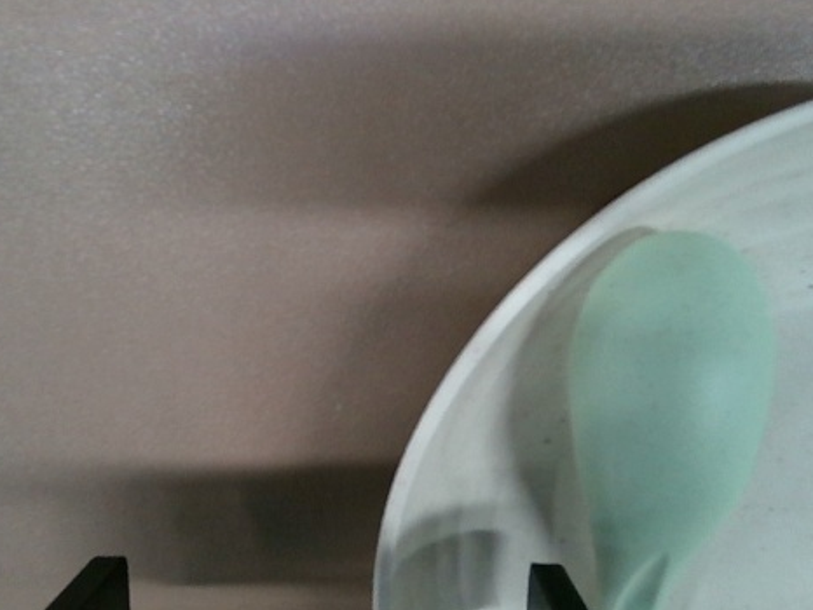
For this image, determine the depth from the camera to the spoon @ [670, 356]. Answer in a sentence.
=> It's 0.135 metres away.
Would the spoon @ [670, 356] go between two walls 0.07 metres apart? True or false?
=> true
